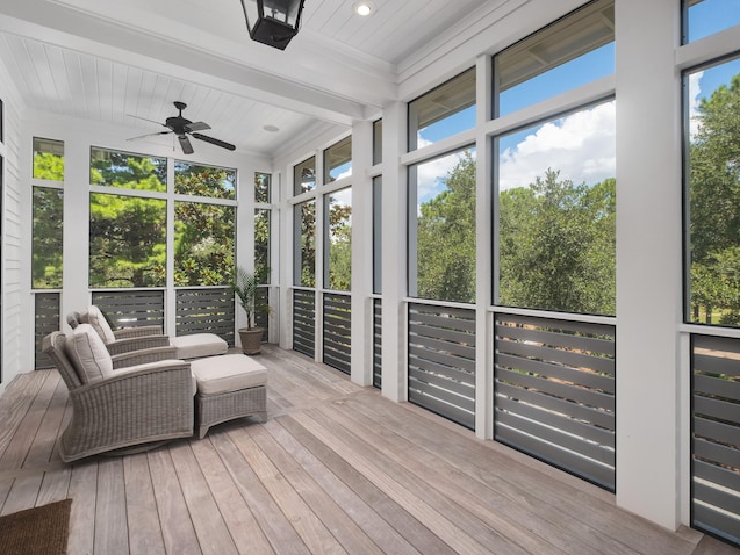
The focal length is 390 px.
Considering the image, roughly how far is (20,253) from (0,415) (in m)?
2.05

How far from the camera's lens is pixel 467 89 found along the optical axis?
10.7ft

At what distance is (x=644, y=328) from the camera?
206 centimetres

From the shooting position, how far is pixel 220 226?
242 inches

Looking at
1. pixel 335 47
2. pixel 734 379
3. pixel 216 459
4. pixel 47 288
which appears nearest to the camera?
pixel 734 379

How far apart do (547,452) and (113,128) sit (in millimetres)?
6108

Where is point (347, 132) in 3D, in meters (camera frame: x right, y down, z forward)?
(-0.27, -1.74, 4.71)

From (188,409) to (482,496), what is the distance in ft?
6.92

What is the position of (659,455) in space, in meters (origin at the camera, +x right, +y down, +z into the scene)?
(1.48, 0.91, 2.00)

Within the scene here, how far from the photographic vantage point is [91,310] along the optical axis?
12.4 ft

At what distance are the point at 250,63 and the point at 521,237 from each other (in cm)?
245

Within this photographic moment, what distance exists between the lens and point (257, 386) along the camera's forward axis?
3255 mm

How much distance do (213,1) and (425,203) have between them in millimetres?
2219

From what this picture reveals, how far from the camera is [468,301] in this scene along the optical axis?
10.5 feet

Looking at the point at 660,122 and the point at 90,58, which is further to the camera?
the point at 90,58

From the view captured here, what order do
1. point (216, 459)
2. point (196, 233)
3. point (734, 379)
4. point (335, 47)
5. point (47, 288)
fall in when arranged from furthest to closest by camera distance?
point (196, 233) → point (47, 288) → point (335, 47) → point (216, 459) → point (734, 379)

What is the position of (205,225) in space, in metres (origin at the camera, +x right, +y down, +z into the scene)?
(-2.54, -0.80, 6.02)

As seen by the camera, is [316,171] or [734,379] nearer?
[734,379]

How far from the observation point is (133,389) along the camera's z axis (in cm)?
269

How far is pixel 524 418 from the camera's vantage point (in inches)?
109

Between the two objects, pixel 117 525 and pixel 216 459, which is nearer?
pixel 117 525

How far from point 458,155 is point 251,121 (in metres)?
2.98

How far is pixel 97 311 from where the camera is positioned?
3.82 metres
